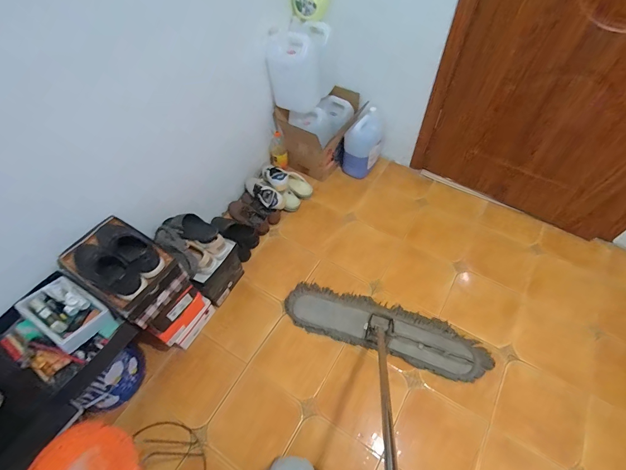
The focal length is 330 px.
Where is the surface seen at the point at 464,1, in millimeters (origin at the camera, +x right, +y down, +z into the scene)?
(578, -891, 1256)

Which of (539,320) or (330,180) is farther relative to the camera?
(330,180)

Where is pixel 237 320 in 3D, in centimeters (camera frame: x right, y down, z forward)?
(-33.1, 37.8, 145.1)

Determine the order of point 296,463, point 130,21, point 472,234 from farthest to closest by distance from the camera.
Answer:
1. point 472,234
2. point 296,463
3. point 130,21

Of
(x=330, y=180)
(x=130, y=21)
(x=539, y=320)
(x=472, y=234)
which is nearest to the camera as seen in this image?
(x=130, y=21)

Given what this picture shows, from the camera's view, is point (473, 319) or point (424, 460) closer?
point (424, 460)

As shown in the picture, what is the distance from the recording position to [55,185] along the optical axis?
98.0 cm

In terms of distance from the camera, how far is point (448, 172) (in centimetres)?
181.9

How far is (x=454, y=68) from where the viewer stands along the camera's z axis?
1.443 metres

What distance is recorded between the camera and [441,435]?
3.910ft

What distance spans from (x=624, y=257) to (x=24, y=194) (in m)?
2.350

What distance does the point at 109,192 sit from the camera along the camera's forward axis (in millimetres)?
1196

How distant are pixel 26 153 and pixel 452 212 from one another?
68.10 inches

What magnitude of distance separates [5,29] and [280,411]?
1.282 m

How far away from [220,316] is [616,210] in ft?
5.919

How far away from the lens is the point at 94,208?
1183mm

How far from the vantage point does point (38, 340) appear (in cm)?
92.1

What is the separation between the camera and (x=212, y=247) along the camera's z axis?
4.358 feet

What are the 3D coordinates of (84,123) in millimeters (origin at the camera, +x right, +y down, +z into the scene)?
(-640, -314, 922)

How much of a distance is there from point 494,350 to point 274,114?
59.79 inches

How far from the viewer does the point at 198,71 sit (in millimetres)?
1272

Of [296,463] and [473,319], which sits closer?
[296,463]

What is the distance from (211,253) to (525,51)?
1447 millimetres
